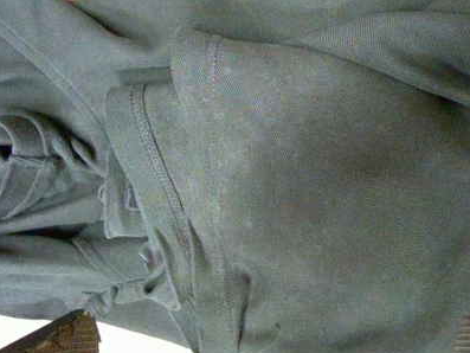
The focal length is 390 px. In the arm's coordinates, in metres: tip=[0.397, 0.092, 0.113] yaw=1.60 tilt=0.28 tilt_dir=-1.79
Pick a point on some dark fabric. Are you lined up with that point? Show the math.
Dark fabric: at (216, 155)
Where the gripper would land: (330, 203)
Offset right in the image ≈ -0.052 m
Offset up in the image ≈ 0.020 m
Image right, in the arm's axes = (cos(yaw), sin(yaw)) = (cos(1.60), sin(1.60)) = (-0.029, 1.000)
Image up, in the arm's axes = (-sin(yaw), cos(yaw)) = (-1.000, -0.029)
Move = offset right × image right + offset up × image up = -0.052 × (-0.029, 1.000) + 0.020 × (-1.000, -0.029) = (-0.018, -0.053) m
Goal = tip + move = (0.397, 0.092) + (-0.018, -0.053) = (0.379, 0.039) m
Length of the move = √((-0.018)² + (-0.053)²) = 0.056 m
Lined up (within 0.02 m)? 0.056 ≥ 0.02, so no
